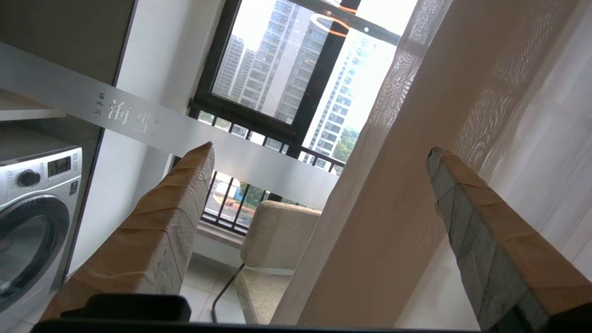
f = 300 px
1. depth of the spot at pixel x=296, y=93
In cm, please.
194.0 centimeters
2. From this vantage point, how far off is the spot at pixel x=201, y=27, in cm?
179.1 centimeters
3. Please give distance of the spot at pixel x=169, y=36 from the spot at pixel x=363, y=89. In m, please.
1.161 meters
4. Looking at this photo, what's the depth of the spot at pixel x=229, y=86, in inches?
75.6 inches
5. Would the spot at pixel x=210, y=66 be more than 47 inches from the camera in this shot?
yes
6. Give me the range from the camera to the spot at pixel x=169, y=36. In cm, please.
151.3 centimeters
